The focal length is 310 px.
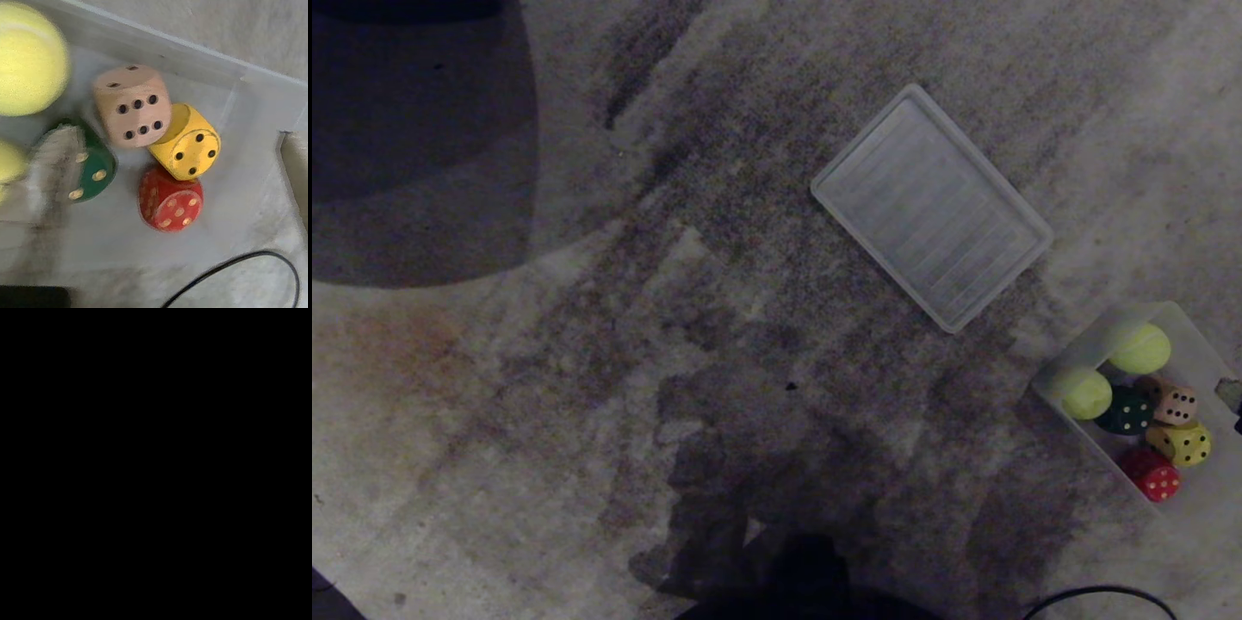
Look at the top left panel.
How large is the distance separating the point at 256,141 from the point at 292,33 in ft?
0.370

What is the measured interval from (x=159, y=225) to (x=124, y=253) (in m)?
0.088

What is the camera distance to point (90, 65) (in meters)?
0.234

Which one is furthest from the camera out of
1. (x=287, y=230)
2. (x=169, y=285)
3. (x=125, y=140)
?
(x=287, y=230)

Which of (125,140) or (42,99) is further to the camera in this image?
(125,140)

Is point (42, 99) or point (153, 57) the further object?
point (153, 57)

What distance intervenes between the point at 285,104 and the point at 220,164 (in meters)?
0.095

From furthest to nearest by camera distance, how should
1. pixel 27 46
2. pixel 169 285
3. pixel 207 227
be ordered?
pixel 169 285 → pixel 207 227 → pixel 27 46

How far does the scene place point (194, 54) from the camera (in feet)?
0.851

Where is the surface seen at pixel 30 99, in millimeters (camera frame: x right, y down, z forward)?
(-71, -31, 175)

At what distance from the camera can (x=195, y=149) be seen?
23.8 cm

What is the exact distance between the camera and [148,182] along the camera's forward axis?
278 millimetres

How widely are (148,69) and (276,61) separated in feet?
0.500

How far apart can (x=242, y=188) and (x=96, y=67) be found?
17.1 centimetres

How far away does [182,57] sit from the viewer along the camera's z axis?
257 mm

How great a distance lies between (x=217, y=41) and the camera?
10.54 inches

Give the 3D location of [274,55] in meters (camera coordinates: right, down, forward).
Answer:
(0.118, -0.096, 0.298)

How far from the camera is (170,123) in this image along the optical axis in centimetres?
23.8

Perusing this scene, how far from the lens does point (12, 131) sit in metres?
0.233

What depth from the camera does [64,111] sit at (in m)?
0.240

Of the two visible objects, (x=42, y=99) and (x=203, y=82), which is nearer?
(x=42, y=99)

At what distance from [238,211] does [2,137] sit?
21.5 centimetres

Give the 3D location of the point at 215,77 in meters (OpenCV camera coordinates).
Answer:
(0.056, -0.070, 0.281)
